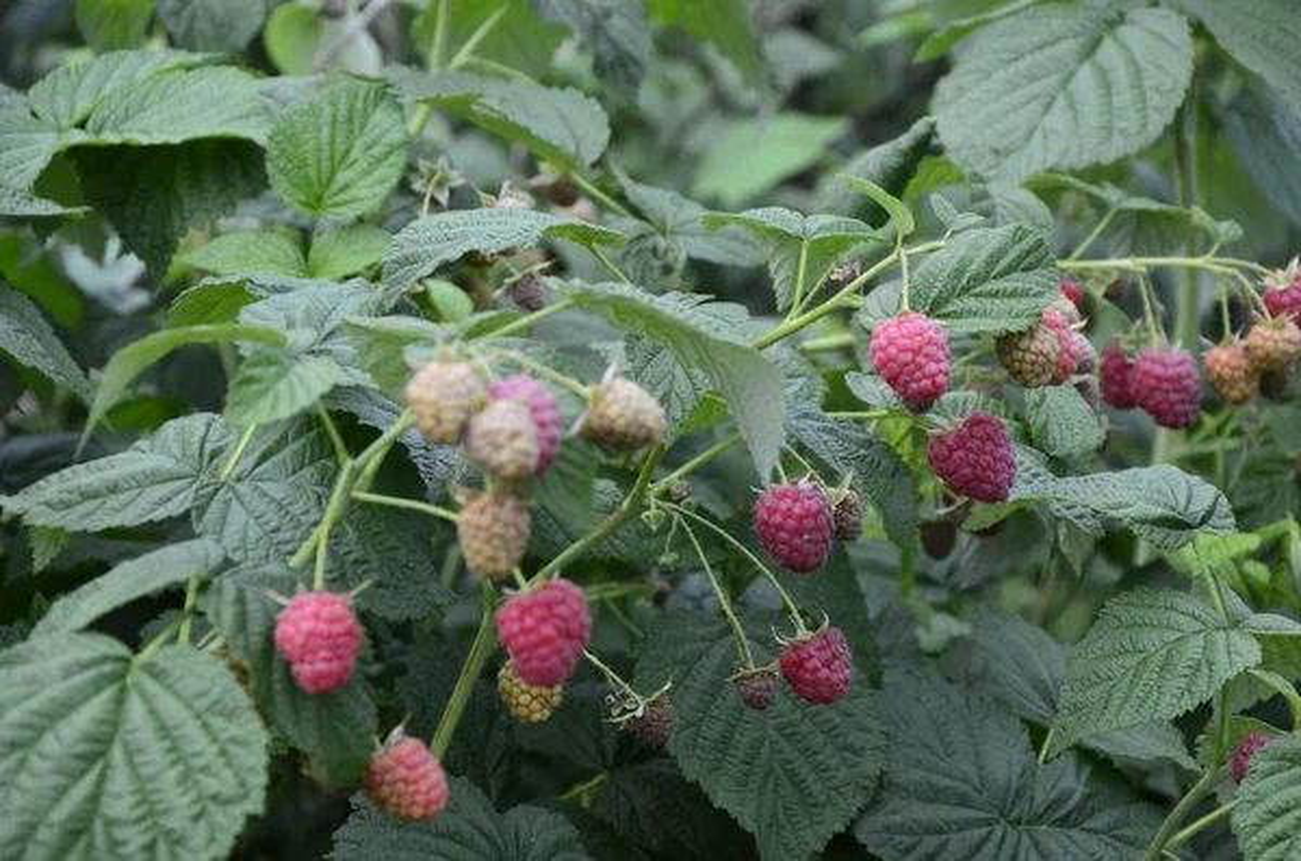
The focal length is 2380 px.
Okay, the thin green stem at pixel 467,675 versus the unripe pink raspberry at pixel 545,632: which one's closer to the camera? the unripe pink raspberry
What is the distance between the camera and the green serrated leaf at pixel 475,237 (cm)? 54.2 cm
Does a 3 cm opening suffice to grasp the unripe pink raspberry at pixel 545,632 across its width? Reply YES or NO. YES
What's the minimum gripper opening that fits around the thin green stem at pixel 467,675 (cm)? 0.4 cm
